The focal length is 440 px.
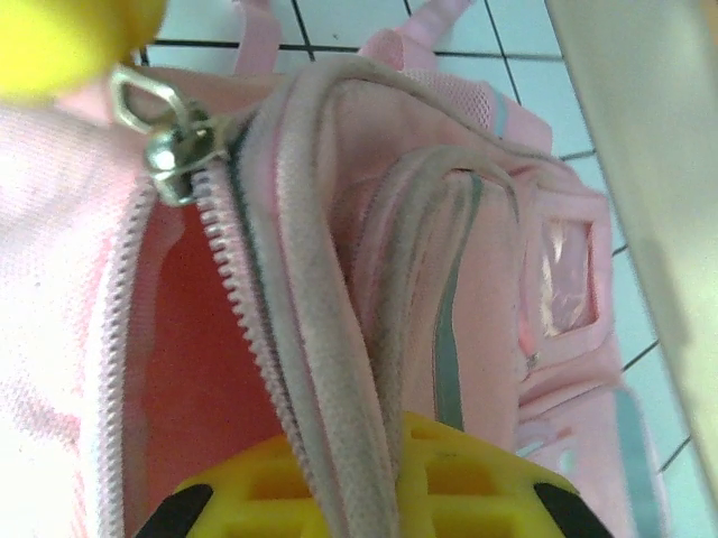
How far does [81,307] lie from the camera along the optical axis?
66mm

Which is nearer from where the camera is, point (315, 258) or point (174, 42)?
point (315, 258)

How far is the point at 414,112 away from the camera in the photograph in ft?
0.402

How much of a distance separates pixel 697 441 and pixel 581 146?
32.5 centimetres

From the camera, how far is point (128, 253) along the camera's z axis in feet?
0.215

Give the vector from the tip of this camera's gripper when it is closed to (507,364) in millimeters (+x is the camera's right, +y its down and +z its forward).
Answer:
(58, 3, 86)

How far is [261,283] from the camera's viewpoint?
5.5 centimetres

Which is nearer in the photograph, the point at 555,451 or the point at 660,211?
the point at 555,451

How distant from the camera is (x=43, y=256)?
0.066 meters

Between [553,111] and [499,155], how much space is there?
256mm

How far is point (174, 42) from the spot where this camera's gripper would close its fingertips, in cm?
22.9

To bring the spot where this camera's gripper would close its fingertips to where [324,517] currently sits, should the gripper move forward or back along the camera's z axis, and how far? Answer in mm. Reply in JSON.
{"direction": "back", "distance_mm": 38}

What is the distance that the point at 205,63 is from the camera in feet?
0.775

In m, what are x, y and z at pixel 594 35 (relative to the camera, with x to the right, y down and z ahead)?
(0.241, -0.244, 0.449)

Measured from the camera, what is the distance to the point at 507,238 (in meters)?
0.168

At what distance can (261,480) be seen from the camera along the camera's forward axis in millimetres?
65

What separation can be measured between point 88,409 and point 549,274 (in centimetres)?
24.6

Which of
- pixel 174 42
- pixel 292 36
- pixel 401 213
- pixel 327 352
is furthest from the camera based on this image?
pixel 292 36

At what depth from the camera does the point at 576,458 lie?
9.63 inches

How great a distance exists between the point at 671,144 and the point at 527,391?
1.095ft

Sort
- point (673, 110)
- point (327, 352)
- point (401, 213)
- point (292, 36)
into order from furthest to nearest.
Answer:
point (673, 110) → point (292, 36) → point (401, 213) → point (327, 352)

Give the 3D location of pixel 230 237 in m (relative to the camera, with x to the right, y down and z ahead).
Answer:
(-0.016, -0.005, 0.055)

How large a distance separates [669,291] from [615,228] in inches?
3.60

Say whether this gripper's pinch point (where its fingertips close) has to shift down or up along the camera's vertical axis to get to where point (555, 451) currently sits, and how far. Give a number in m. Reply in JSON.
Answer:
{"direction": "down", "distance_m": 0.060}

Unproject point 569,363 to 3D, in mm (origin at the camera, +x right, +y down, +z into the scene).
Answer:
(129, 55, 269)

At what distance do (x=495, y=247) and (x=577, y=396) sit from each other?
0.153 m

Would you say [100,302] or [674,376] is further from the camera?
[674,376]
